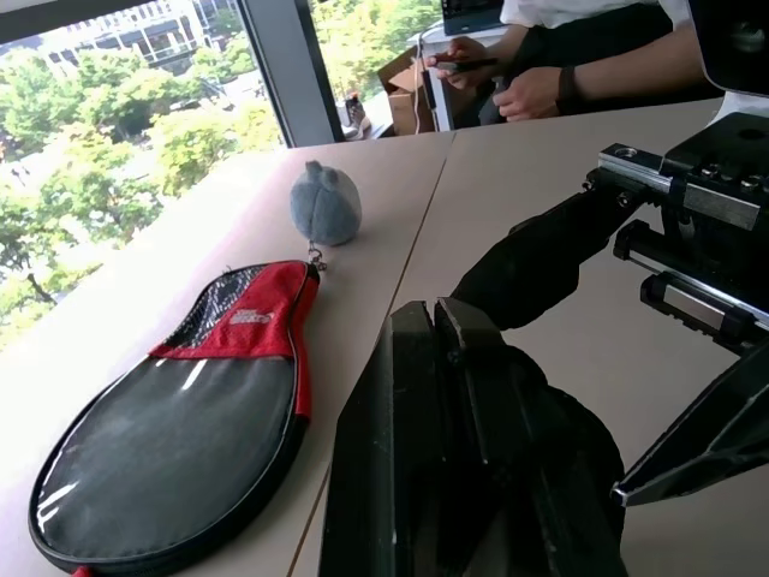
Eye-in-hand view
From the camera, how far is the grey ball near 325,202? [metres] 0.424
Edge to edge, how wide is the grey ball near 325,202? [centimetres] 6.6
